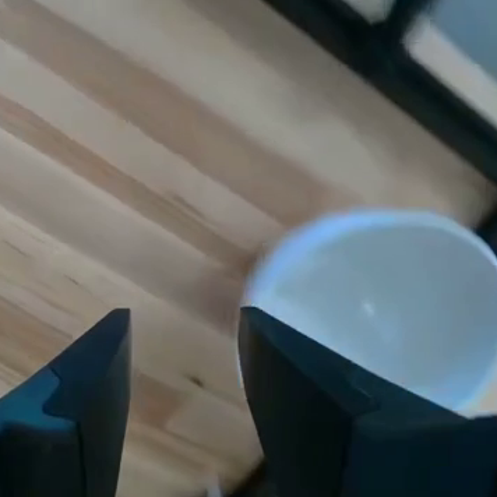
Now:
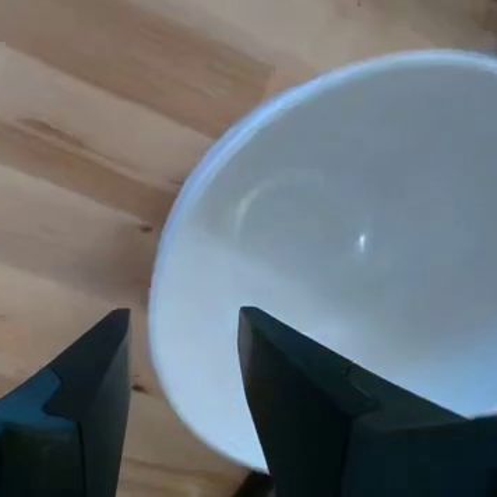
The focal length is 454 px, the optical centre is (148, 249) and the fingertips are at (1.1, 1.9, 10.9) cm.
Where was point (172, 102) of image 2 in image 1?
[262, 199]
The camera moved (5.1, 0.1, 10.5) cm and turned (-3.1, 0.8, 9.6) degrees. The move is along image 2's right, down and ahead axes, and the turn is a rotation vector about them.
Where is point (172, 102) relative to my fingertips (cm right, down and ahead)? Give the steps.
Match in image 1: (262, 199)
Lens distortion: small
Corrected for the turn = (262, 199) rotated by (3.1, -0.8, -9.6) degrees = (244, 156)
Disparity in x = 244 - 172 = 72 px
Pixels from centre = 244 - 148 = 96 px
Depth = (focal length * move right - pixels from centre * move ahead) / disparity = (454 * 5.1 - 96 * 10.5) / 72 = (2315.4 - 1008) / 72 = 1307.4 / 72 = 18.2 cm
Right of the camera = (x - centre x) * depth / focal length = (172 - 148) * 18.2 / 454 = 1.0 cm
Down from the camera = (y - centre y) * depth / focal length = (102 - 249) * 18.2 / 454 = -5.9 cm
From the fingertips = (right, down, depth) - fingertips = (1.0, -5.9, 18.2) - (1.1, 1.9, 10.9) = (-0.1, -7.8, 7.3) cm
If I closed now, would that point be between the fingertips? no
